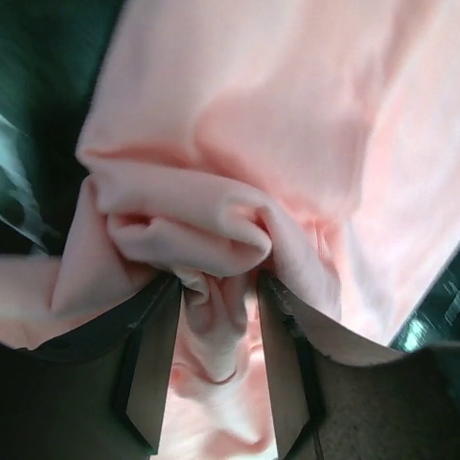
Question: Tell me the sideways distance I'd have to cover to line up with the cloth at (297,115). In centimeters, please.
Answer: 3.1 centimeters to the right.

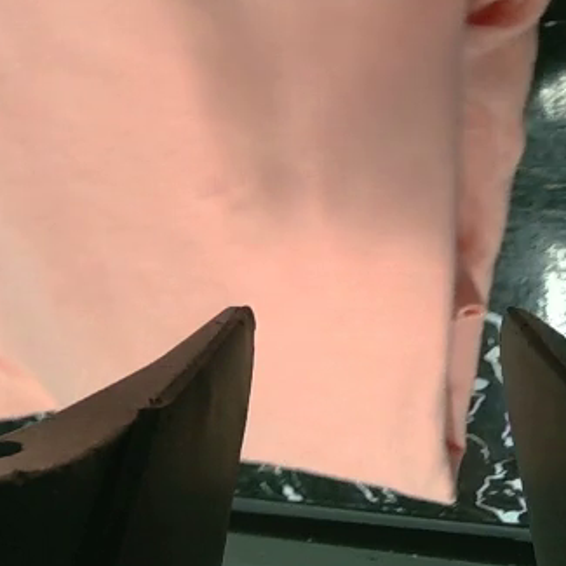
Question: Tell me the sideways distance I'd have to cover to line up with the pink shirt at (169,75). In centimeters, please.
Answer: 4.7 centimeters to the left.

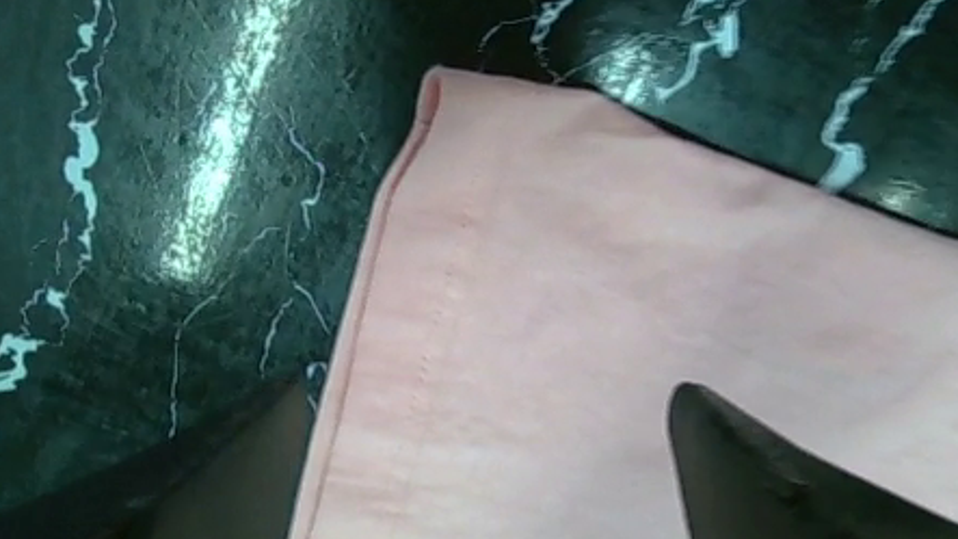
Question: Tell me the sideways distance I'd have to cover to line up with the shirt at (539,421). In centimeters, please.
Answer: 1.3 centimeters to the right.

